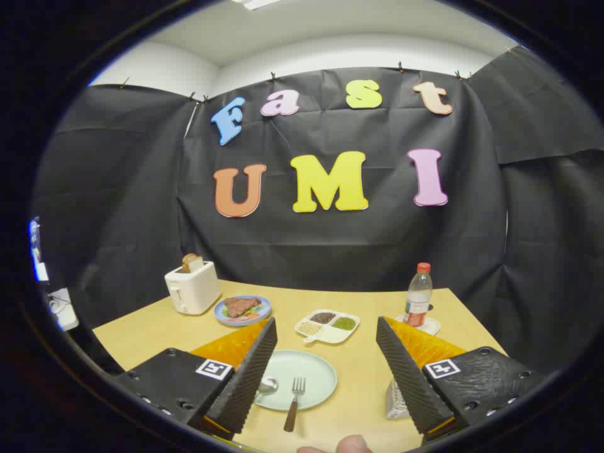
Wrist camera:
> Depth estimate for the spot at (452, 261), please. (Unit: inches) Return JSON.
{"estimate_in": 28.9}
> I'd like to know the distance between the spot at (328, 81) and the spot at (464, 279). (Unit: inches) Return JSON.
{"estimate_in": 56.9}
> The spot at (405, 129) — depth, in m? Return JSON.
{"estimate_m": 0.783}
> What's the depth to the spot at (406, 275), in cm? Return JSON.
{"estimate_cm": 82.1}
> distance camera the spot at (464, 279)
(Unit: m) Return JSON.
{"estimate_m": 0.695}
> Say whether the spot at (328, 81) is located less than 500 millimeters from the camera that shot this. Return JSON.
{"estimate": false}
